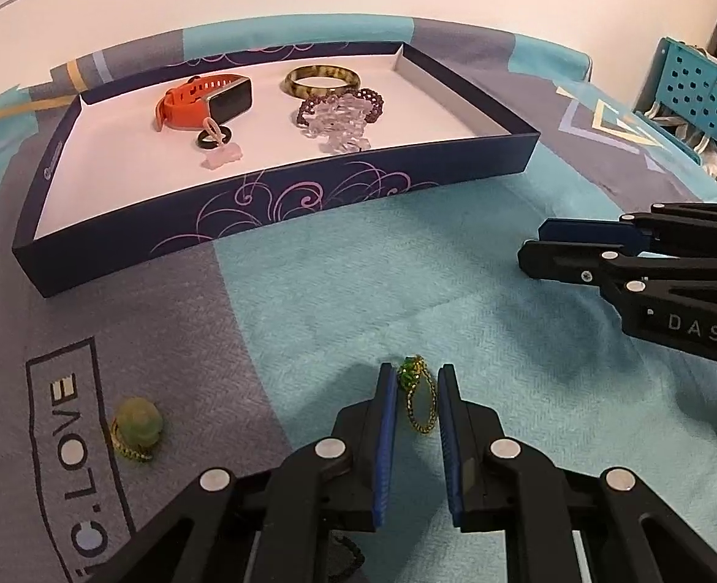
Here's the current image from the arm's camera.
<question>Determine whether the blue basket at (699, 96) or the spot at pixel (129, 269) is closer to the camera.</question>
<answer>spot at pixel (129, 269)</answer>
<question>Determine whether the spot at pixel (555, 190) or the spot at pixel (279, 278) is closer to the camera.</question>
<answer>spot at pixel (279, 278)</answer>
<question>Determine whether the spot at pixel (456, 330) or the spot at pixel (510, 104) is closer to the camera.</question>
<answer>spot at pixel (456, 330)</answer>
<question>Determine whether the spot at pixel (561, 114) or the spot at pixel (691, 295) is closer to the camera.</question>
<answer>spot at pixel (691, 295)</answer>
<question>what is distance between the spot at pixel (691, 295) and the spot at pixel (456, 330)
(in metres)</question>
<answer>0.089</answer>
